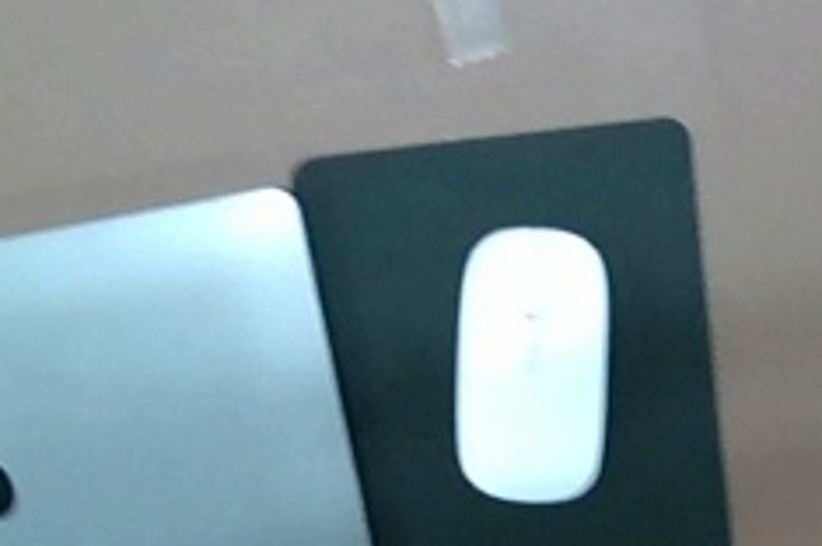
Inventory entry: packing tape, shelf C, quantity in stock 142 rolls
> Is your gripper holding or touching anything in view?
Nothing that I can see.
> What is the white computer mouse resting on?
The white computer mouse is on a dark mouse pad.
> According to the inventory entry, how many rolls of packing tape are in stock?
142 rolls
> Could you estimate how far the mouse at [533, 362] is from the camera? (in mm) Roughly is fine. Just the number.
551
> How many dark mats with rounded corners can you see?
I can see one dark mat.
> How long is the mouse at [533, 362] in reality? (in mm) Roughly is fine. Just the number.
113
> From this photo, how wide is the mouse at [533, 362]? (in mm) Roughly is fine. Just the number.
61
